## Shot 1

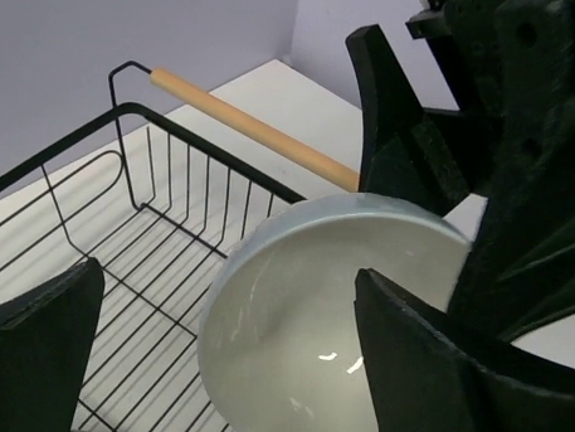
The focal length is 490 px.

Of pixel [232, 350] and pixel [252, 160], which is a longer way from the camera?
pixel [252, 160]
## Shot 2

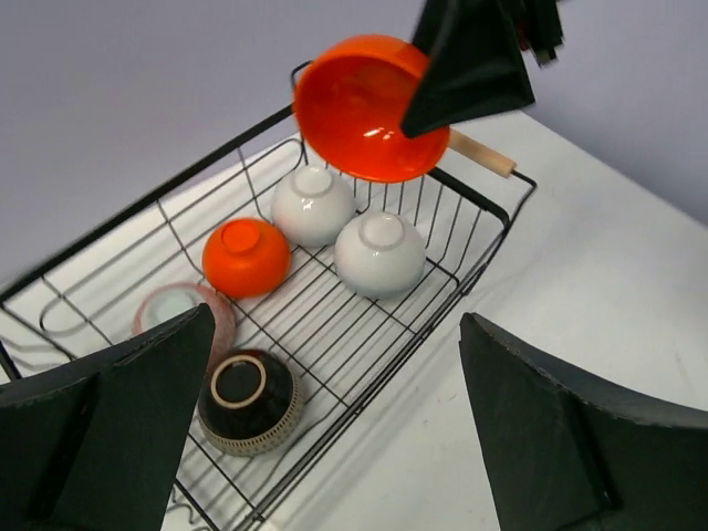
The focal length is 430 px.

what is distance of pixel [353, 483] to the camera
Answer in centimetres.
44.7 centimeters
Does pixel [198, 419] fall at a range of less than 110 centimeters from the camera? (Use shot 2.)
yes
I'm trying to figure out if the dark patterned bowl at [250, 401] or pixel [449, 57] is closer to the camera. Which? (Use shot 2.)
pixel [449, 57]
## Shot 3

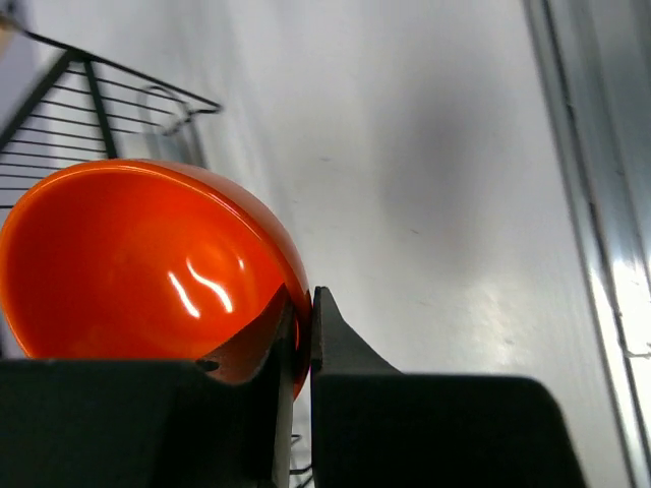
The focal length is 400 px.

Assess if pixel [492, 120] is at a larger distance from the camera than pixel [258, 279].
yes
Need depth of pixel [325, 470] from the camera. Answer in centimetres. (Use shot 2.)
45.4 centimeters
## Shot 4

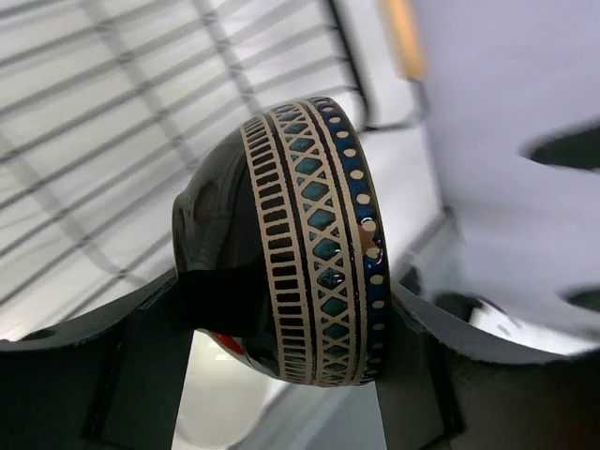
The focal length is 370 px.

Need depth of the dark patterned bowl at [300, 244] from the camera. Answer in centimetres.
9.7 centimeters
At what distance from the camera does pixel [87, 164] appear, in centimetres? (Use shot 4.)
30.5 centimeters
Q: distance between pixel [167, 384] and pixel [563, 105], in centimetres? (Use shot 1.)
43.5 centimeters
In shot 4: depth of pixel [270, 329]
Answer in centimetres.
10.3 centimeters
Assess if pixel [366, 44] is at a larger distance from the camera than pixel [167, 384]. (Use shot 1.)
no
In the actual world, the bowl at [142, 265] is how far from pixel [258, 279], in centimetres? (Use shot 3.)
5.1 centimeters
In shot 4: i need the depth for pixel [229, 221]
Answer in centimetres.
10.6 centimeters
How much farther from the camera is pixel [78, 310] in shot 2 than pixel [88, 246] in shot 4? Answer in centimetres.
22.1 centimeters
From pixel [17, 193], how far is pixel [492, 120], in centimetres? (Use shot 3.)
67.4 centimeters
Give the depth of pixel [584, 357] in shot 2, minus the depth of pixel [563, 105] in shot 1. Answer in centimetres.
38.2 centimeters
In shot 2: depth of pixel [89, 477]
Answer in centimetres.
8.2 centimeters
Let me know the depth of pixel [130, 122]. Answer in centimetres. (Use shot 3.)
52.4 centimeters
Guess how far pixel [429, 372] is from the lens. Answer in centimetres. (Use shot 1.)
9.1 centimeters
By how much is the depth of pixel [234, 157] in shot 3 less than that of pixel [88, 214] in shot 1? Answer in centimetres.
16.5 centimeters
